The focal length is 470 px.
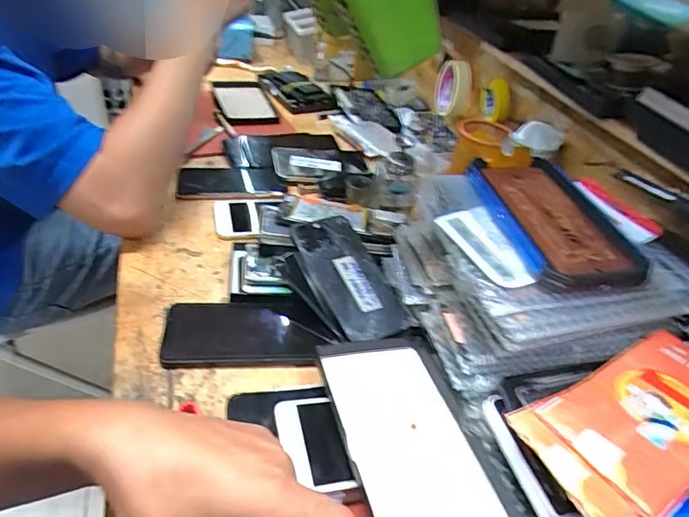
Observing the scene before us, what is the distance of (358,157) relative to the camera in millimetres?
751

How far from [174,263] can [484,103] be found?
0.517 meters

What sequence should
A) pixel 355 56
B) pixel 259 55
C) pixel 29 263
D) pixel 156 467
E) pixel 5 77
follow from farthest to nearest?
pixel 259 55 > pixel 355 56 > pixel 29 263 > pixel 5 77 > pixel 156 467

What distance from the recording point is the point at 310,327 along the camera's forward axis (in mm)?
487

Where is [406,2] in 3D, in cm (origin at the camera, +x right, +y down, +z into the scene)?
(4.9, -20.4, 37.1)

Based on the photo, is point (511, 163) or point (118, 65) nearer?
point (511, 163)

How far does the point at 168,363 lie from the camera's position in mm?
427

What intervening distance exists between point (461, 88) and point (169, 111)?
0.514 metres

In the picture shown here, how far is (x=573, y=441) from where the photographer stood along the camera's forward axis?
1.016 feet

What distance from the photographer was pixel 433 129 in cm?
84.4

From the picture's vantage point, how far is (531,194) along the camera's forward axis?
0.419 meters

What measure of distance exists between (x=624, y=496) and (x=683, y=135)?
0.966 ft

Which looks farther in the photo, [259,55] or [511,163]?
[259,55]

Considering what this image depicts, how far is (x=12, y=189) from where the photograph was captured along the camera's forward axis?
1.638ft

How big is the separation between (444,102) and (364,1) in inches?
20.98

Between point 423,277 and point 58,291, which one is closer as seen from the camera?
point 423,277

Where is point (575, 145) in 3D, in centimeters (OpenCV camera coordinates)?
(29.2, -14.2, 58.6)

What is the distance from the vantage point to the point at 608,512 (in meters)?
0.280

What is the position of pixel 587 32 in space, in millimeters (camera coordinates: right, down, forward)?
(253, -235, 484)

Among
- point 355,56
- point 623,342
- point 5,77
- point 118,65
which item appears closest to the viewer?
point 623,342

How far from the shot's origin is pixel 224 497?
0.763 ft

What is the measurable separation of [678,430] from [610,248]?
0.140 metres

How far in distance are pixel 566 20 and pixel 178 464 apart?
574 mm
